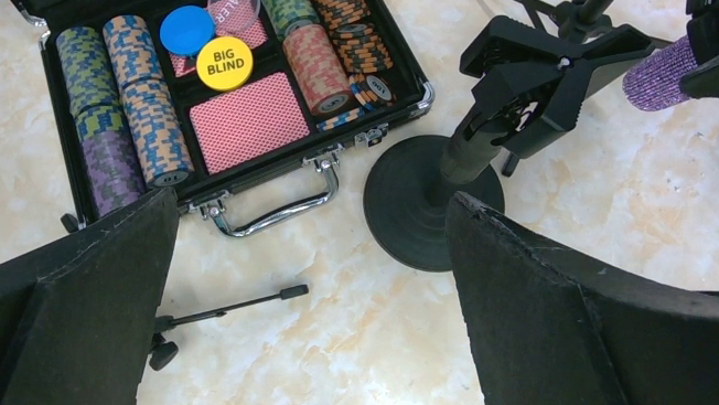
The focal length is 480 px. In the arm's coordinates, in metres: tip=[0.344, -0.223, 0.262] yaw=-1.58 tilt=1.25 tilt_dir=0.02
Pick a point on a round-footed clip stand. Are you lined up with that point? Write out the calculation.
Round-footed clip stand: pixel (404, 216)
Spot straight below the gripper: (338, 282)
Gap right in the picture ≈ 0.053 m
Gap up in the picture ≈ 0.047 m
Picture right, in the arm's axes = (cos(yaw), sin(yaw)) = (cos(-1.58), sin(-1.58)) = (-0.009, -1.000)
Picture up, in the arm's axes = (-sin(yaw), cos(yaw)) = (1.000, -0.009)
Move = gap right × picture right + gap up × picture up = 0.053 × (-0.009, -1.000) + 0.047 × (1.000, -0.009) = (0.047, -0.053) m
Goal = tip + move = (0.344, -0.223) + (0.047, -0.053) = (0.391, -0.276) m
Length of the move = √(0.047² + (-0.053)²) = 0.071 m
Lined up (within 0.02 m)? 0.071 ≥ 0.02, so no
